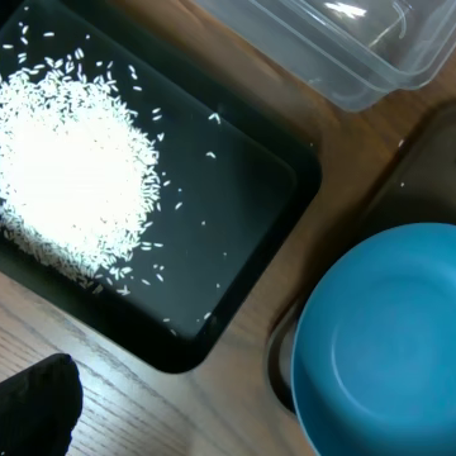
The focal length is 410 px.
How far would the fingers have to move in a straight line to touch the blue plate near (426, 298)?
Distance is 278 mm.
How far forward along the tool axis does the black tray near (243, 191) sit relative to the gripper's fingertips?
Roughly 234 mm ahead of the tips.
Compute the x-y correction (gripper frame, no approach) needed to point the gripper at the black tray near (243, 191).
The alignment correction needed for the black tray near (243, 191) in the end effector's frame is 21 mm to the left and 45 mm down.
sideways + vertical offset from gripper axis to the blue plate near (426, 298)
You'd move 129 mm to the right and 129 mm down.
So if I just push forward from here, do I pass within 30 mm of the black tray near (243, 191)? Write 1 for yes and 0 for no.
0
